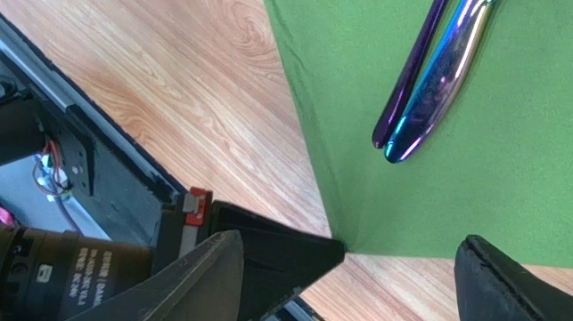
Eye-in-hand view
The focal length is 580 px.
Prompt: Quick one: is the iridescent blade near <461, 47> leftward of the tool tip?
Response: no

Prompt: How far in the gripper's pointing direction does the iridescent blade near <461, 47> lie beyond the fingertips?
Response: 10.5 cm in the pointing direction.

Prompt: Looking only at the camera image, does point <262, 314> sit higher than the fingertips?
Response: No.

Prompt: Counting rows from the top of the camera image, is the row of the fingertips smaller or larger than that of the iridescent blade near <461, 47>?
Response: The row number is larger for the fingertips.

